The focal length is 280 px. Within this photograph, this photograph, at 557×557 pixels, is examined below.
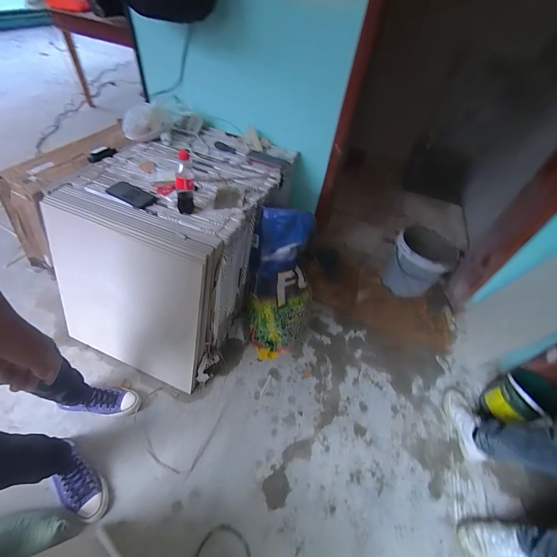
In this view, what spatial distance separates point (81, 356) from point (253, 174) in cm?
99.5

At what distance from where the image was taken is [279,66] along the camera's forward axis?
3.719 feet

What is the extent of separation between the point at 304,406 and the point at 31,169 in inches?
51.57

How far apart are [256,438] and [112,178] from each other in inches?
41.32

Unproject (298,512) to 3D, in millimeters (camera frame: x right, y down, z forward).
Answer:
(64, 744, 905)

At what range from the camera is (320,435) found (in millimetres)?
1042

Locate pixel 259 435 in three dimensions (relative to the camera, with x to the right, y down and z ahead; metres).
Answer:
(-0.068, 0.568, 1.029)

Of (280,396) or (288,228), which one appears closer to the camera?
(288,228)

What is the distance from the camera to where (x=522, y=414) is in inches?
39.35

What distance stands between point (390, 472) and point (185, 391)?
2.589 ft

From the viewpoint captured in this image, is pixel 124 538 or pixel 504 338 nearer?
pixel 124 538

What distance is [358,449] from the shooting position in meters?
1.029

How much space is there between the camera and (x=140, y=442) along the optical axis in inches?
38.41

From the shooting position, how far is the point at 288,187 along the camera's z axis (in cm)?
121.1

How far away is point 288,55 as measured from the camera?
1020 millimetres

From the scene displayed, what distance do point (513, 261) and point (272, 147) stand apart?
1133mm

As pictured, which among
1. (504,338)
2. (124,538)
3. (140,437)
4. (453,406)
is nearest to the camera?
(124,538)

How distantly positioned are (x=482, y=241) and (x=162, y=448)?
63.64 inches

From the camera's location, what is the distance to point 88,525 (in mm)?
813

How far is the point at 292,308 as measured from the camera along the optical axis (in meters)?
1.120

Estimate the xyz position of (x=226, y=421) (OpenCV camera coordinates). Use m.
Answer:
(-0.192, 0.529, 1.049)

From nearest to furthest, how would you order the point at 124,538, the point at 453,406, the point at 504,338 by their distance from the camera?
the point at 124,538, the point at 453,406, the point at 504,338

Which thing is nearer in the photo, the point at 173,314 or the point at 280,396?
the point at 173,314
